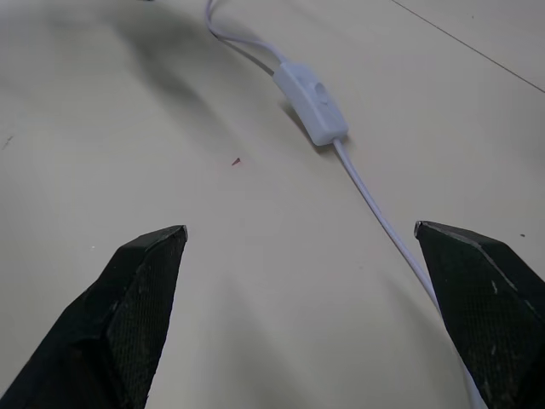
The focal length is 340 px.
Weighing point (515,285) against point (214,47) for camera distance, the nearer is point (515,285).
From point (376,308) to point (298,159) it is 10.2 cm.
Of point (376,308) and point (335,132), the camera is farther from point (335,132).
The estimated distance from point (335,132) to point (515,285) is 15.3 cm.
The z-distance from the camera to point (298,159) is 21.5 cm.
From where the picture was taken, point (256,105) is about 24.2 cm away.
